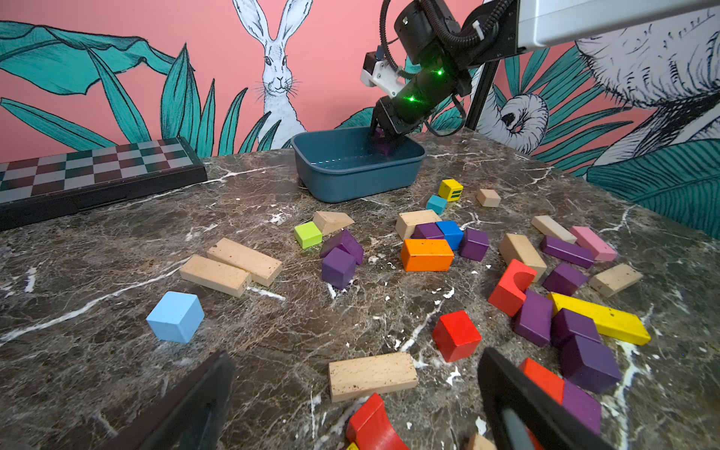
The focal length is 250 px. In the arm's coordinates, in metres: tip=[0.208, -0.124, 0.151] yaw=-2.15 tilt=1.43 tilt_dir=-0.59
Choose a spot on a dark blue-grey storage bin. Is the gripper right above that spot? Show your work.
Dark blue-grey storage bin: at (366, 174)
Where the gripper would land: below the picture
Offset right in the picture ≈ 0.029 m
Offset up in the picture ≈ 0.333 m
Picture right, in the arm's axes = (cos(yaw), sin(yaw)) = (cos(-2.15), sin(-2.15)) = (-0.547, -0.837)
Picture up, in the arm's axes = (-sin(yaw), cos(yaw)) = (0.837, -0.547)
Move = offset right * picture right + offset up * picture up = 0.029 * (-0.547, -0.837) + 0.333 * (0.837, -0.547) = (0.263, -0.206) m
Goal = tip + move = (0.208, -0.124) + (0.263, -0.206) = (0.471, -0.330) m
Distance to move = sqrt(0.263^2 + (-0.206)^2) = 0.334 m
Lined up (within 0.02 m)? 0.334 >= 0.02, so no
